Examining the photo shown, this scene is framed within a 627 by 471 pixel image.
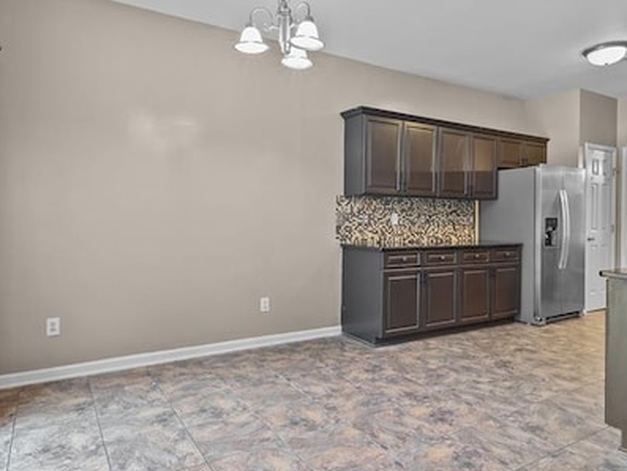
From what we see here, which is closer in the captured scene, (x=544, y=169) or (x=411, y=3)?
(x=411, y=3)

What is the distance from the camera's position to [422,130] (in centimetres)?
491

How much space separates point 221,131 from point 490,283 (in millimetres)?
3124

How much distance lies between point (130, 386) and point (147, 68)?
2359 mm

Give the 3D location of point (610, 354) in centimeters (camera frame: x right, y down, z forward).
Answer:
(157, 62, 255)

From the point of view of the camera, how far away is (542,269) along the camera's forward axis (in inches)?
204

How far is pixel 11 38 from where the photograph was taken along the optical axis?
3280 mm

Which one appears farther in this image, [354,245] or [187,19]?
[354,245]

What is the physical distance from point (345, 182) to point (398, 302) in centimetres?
129

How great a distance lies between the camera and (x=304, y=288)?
181 inches

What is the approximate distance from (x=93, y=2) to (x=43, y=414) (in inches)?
112

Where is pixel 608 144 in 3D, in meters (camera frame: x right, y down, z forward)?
(3.83, -1.18, 6.11)

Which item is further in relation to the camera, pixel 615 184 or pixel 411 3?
pixel 615 184

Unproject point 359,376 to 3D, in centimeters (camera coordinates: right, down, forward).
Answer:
(34, 103, 359)

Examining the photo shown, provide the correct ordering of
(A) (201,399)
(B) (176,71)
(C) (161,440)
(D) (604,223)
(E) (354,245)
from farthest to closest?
(D) (604,223), (E) (354,245), (B) (176,71), (A) (201,399), (C) (161,440)

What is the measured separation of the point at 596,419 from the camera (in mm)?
2827

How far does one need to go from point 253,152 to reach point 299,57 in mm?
1556

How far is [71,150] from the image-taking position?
138 inches

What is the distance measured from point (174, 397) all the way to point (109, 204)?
4.91 ft

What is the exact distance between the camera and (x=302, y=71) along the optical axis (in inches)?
176

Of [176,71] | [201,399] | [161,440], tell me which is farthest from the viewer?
[176,71]

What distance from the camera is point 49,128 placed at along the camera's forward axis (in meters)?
3.42

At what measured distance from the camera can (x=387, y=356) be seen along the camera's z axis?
161 inches
